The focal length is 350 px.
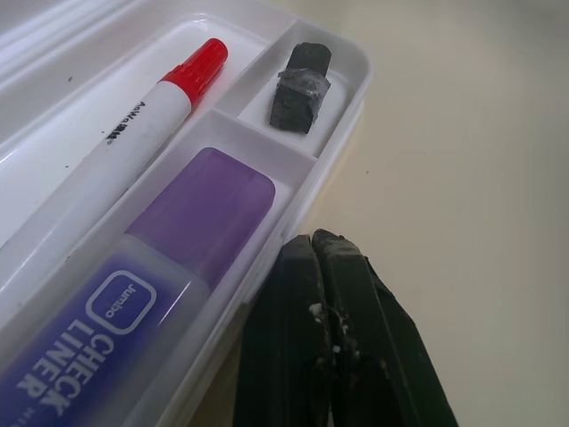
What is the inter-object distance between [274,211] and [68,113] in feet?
0.25

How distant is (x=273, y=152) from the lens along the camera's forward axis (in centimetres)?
11.6

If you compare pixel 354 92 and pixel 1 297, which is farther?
pixel 354 92

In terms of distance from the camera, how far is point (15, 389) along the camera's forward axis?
2.37 inches

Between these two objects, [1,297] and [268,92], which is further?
[268,92]

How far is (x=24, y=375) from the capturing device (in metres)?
0.06

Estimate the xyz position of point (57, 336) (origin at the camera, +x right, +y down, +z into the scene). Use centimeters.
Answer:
(-4.3, 2.3, 6.6)

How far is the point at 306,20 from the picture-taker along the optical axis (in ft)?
0.49

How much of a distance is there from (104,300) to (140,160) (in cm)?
4.5

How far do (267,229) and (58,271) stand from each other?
0.175ft

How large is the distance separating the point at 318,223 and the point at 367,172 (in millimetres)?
30

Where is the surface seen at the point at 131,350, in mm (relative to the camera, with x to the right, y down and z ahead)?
(-30, 27, 69)

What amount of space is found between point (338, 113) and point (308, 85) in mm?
24

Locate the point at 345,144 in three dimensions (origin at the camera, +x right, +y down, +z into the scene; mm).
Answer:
(22, -25, 129)

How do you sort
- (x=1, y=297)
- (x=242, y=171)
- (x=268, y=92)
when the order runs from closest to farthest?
(x=1, y=297), (x=242, y=171), (x=268, y=92)

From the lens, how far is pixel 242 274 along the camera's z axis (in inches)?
3.62

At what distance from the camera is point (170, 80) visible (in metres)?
0.12

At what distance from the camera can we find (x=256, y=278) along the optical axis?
8.6 cm

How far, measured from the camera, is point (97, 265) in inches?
3.05

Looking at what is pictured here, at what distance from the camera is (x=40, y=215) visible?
0.09 metres

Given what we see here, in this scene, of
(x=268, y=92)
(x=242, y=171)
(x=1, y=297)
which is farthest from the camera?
(x=268, y=92)

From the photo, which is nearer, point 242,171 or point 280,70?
point 242,171

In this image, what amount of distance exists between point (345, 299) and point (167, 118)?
8.1 centimetres
